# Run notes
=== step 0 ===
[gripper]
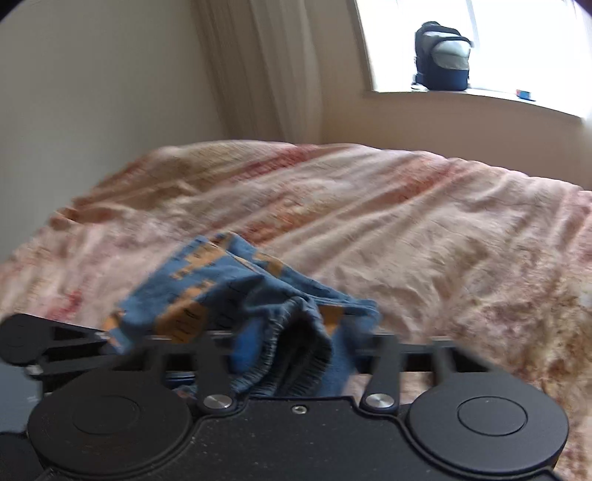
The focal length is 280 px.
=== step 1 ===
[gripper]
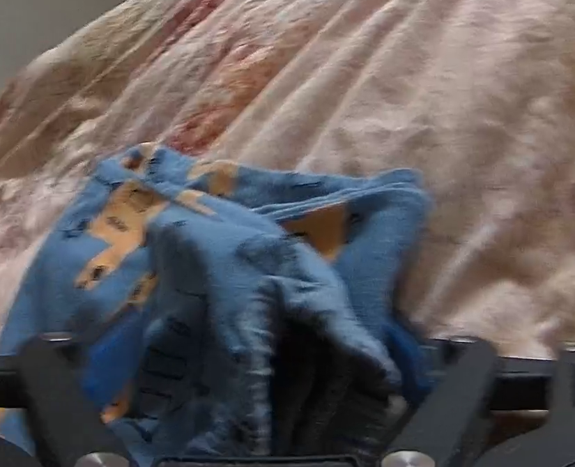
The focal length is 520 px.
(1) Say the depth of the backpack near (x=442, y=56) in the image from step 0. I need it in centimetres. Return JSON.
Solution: {"result_cm": 103.6}
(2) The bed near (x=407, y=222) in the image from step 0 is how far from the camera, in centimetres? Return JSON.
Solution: {"result_cm": 26.7}
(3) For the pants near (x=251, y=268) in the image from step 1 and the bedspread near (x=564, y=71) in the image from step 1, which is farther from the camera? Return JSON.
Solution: {"result": "bedspread"}
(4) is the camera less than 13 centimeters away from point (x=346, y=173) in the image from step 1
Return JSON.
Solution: {"result": false}
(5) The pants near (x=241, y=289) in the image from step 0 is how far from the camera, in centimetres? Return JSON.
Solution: {"result_cm": 18.0}
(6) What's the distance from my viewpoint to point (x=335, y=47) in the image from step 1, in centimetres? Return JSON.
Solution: {"result_cm": 25.9}
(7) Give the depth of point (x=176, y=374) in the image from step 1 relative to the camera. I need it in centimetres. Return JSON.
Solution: {"result_cm": 14.1}
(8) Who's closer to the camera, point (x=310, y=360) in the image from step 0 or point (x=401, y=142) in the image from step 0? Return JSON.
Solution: {"result": "point (x=310, y=360) in the image from step 0"}
